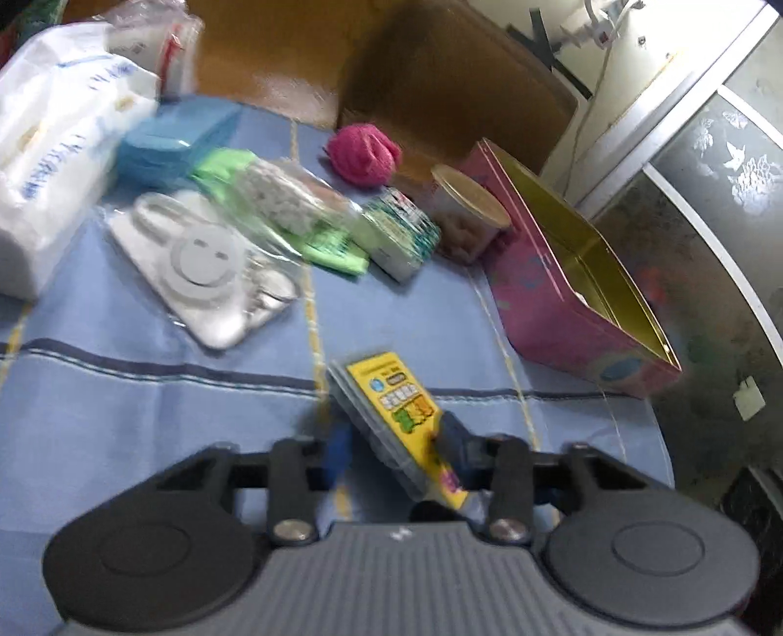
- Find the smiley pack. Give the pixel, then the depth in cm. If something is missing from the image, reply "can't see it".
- (203,269), 16 cm
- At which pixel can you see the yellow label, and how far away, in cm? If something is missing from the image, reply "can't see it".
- (396,416), 15 cm
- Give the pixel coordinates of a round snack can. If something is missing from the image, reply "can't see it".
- (469,215)
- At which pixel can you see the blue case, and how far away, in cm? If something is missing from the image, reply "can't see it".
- (179,139), 16 cm
